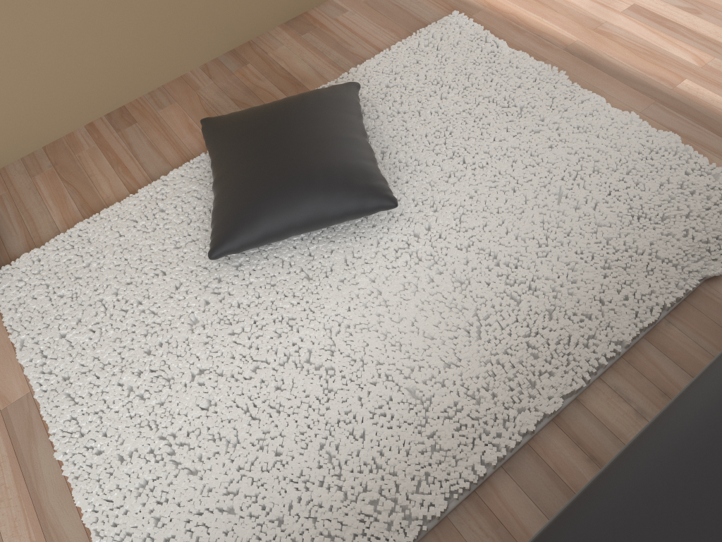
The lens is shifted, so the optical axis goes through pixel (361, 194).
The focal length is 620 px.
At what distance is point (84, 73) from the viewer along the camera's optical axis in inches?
91.1

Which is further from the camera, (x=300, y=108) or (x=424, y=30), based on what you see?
(x=424, y=30)

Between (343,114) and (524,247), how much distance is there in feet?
2.31

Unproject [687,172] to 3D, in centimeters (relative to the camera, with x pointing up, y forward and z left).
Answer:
(7, 192, -101)

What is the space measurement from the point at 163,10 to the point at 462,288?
1.54 metres

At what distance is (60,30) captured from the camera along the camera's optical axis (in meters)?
2.17

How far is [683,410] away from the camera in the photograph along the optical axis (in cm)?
104

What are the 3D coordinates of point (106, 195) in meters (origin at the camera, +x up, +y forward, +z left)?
(0.00, 2.18, 0.89)

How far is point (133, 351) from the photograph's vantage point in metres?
1.73

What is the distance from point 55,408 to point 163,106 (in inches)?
48.4

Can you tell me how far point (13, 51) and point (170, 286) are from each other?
1014 millimetres

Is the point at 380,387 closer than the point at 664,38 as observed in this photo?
Yes

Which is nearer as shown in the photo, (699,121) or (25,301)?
(25,301)

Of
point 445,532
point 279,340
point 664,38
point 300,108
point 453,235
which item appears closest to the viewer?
point 445,532

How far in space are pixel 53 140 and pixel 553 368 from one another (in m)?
1.97

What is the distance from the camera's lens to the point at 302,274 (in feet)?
5.99

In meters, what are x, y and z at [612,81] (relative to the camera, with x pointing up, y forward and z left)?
(0.41, 2.26, -0.91)

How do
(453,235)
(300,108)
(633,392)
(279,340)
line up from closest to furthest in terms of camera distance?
(633,392)
(279,340)
(453,235)
(300,108)

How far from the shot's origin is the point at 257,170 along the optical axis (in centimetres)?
189

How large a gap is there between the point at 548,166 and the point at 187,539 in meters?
1.44

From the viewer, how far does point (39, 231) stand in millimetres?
2100

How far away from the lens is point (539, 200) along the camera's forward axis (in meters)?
1.91

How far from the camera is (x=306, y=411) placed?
1557 millimetres
